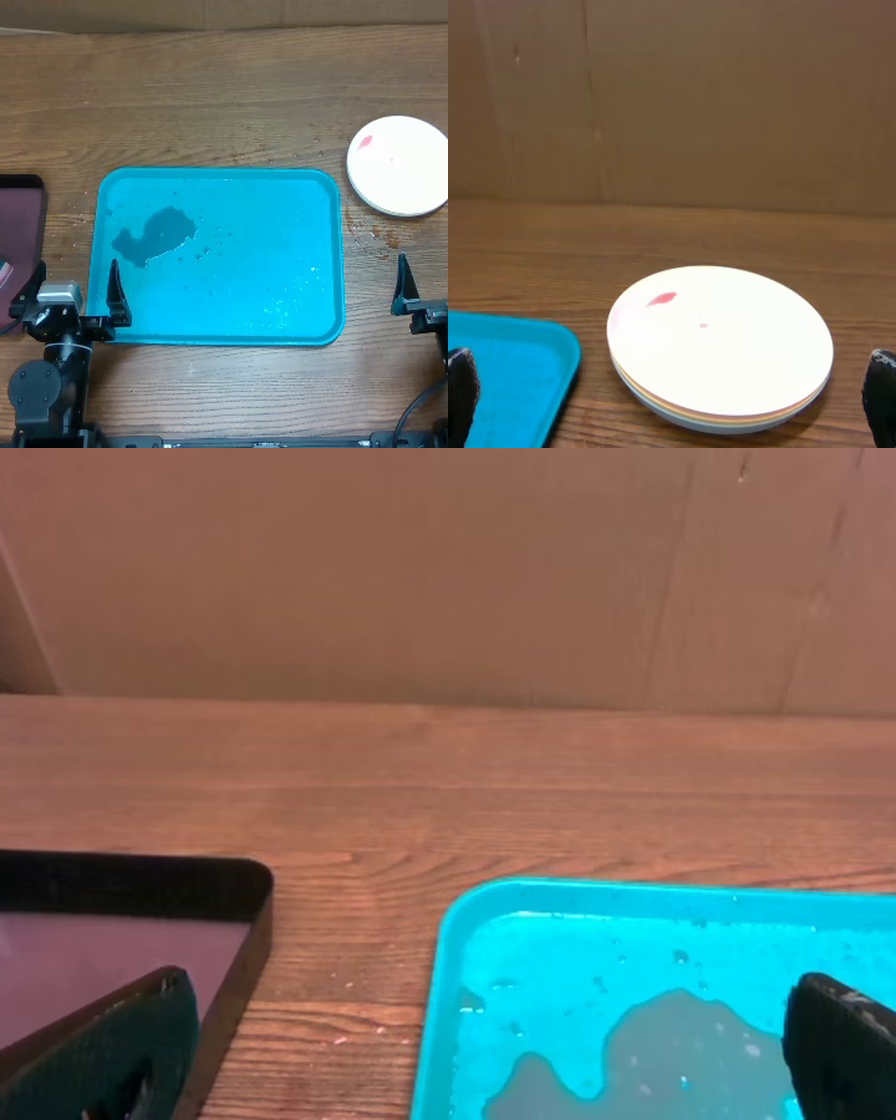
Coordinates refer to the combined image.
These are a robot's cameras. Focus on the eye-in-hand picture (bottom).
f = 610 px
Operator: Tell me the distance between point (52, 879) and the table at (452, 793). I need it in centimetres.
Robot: 25.7 cm
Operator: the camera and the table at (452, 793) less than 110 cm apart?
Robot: yes
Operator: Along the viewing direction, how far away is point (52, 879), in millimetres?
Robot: 342 mm
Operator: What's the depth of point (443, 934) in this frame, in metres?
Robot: 0.313 m
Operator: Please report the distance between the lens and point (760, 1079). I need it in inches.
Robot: 10.0 in
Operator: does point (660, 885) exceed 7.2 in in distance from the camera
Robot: yes
